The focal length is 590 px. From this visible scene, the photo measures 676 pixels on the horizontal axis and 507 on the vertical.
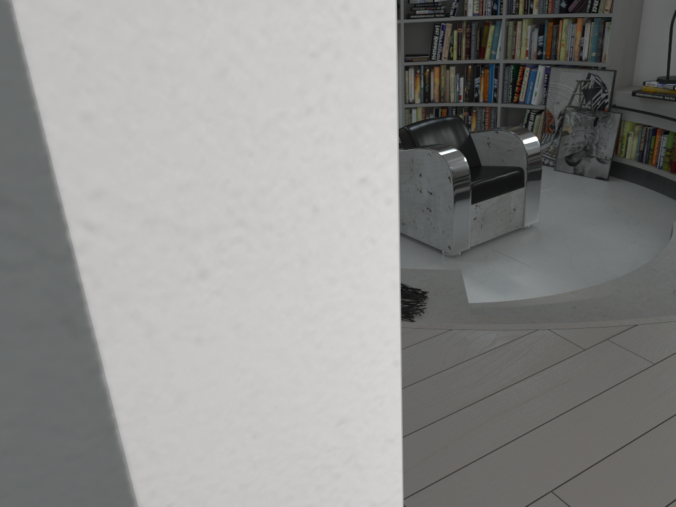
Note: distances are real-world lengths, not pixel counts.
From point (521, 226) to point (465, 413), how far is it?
2.84m

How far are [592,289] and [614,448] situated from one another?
5.86ft

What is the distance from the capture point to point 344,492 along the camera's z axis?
0.36 metres

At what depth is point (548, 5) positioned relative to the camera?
499cm

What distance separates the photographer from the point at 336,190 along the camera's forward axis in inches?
11.3

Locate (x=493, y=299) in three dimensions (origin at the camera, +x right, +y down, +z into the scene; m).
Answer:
(0.83, 0.34, 3.11)

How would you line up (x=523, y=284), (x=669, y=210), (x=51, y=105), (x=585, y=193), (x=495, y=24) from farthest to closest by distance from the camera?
1. (x=495, y=24)
2. (x=585, y=193)
3. (x=669, y=210)
4. (x=523, y=284)
5. (x=51, y=105)

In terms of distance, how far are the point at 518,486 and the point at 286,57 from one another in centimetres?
105

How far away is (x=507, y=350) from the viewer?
148cm

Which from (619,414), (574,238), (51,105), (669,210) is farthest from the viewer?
(669,210)

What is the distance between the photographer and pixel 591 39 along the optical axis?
15.8 ft

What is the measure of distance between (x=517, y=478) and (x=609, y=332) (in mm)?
609

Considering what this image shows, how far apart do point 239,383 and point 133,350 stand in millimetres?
59

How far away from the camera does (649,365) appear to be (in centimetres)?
139

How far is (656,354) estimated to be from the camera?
143 cm

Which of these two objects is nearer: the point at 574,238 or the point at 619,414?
the point at 619,414

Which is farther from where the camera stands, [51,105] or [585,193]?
[585,193]

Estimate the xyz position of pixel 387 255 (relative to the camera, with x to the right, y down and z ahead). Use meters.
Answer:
(0.03, 0.01, 0.32)

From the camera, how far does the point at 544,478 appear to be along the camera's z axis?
3.59 feet

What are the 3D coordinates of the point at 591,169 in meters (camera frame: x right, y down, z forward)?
(2.12, -0.55, 4.89)

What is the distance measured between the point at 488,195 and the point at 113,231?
3.55 m

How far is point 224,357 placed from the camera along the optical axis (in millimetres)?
286

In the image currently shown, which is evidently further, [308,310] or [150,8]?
[308,310]
